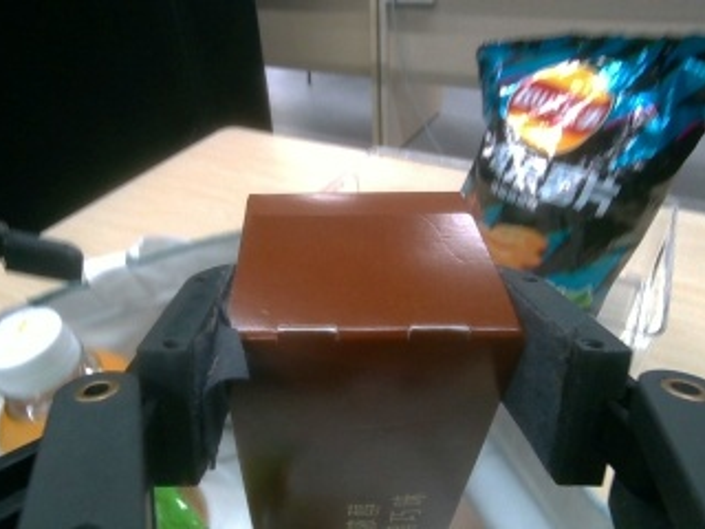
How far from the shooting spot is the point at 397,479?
0.11 meters

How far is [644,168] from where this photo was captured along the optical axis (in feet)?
0.95

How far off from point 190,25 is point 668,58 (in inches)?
56.51

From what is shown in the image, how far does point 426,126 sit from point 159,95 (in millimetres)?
1165

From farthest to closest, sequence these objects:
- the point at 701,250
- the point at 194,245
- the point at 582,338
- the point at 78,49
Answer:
the point at 78,49, the point at 701,250, the point at 194,245, the point at 582,338

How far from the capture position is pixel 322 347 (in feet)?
0.26

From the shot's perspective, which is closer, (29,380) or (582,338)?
(582,338)

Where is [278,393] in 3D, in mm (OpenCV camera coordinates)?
(-13, 23, 85)

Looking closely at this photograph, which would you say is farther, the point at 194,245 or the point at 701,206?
the point at 701,206

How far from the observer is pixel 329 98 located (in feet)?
8.29

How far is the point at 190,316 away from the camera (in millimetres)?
77

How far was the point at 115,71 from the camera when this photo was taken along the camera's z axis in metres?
1.32

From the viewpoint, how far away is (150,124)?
147.4cm

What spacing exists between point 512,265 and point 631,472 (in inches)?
11.04

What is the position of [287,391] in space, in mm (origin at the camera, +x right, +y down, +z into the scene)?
(-12, 23, 85)

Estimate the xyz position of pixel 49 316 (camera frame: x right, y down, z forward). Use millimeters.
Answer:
(-116, 20, 175)

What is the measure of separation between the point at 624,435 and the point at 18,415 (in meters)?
0.20

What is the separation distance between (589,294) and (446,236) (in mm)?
266

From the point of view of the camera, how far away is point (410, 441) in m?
0.10

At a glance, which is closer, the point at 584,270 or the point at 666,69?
the point at 666,69

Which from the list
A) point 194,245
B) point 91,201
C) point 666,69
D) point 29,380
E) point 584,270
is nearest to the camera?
point 29,380

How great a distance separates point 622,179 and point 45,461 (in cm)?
31.7

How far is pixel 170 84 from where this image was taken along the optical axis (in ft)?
4.88
